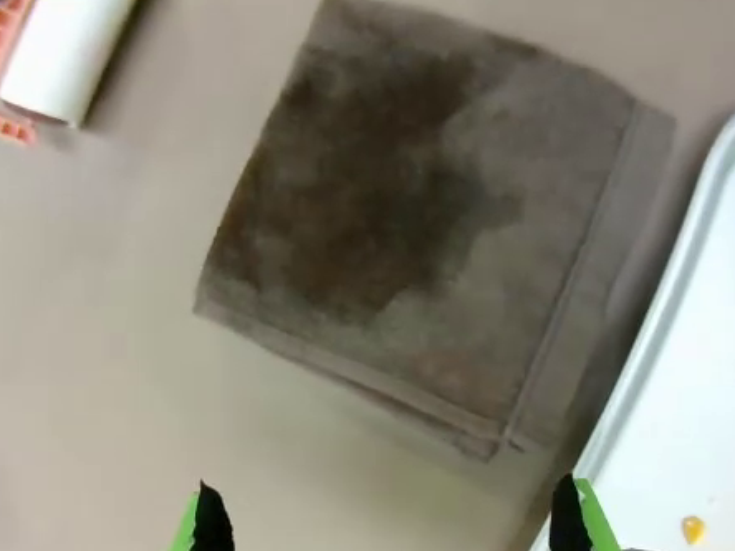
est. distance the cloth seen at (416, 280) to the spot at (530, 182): 6.2 centimetres
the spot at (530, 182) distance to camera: 23.5 centimetres
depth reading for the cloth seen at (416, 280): 25.0 centimetres
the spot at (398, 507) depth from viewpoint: 26.1 centimetres
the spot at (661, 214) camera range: 23.5 centimetres
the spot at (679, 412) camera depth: 23.0 centimetres
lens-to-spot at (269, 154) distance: 26.3 centimetres
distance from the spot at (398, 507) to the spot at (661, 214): 17.4 centimetres
